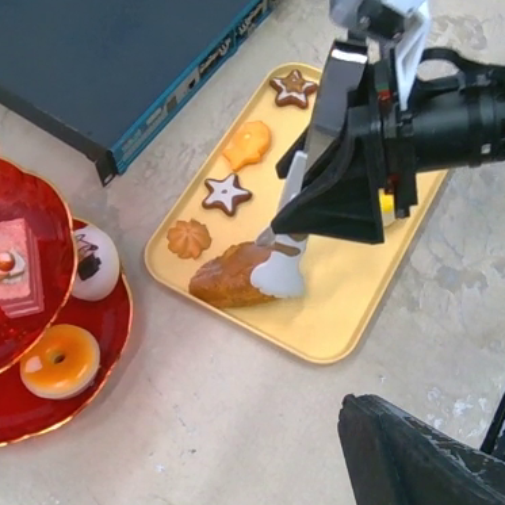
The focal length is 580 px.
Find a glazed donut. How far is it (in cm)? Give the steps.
Location: (60, 360)
Edges: (33, 393), (91, 334)
Size in pixels = √((91 - 33)² + (393 - 334)²) = 83 px
Actual size ≈ 7.0 cm
Distance from the camera = focal length · actual size / size in pixels = 580 · 7.0 / 83 = 48.9 cm
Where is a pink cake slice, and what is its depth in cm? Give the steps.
Location: (16, 266)
Edges: (11, 221), (20, 316)
Size in pixels = √((20 - 11)² + (316 - 221)²) = 95 px
Actual size ≈ 7.1 cm
Distance from the camera = focal length · actual size / size in pixels = 580 · 7.1 / 95 = 43.3 cm
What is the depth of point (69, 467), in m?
0.504
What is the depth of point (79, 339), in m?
0.512
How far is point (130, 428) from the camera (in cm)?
51.4
